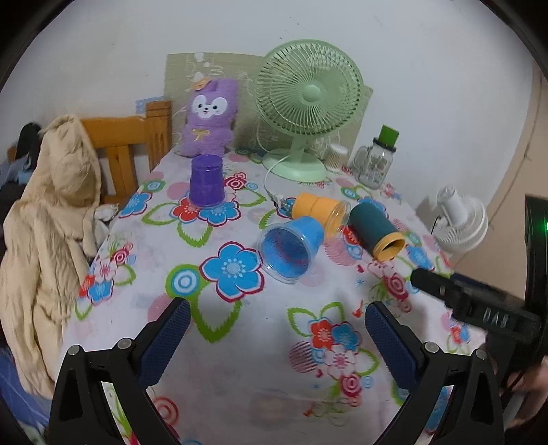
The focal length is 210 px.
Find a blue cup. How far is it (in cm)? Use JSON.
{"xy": [288, 246], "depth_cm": 29.4}
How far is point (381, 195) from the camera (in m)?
0.547
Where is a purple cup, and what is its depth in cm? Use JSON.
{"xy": [206, 193], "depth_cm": 33.4}
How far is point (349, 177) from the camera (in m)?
0.577
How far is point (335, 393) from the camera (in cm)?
17.6
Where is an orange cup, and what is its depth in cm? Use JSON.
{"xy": [329, 212], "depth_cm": 30.7}
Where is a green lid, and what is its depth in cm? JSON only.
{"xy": [389, 135], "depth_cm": 45.7}
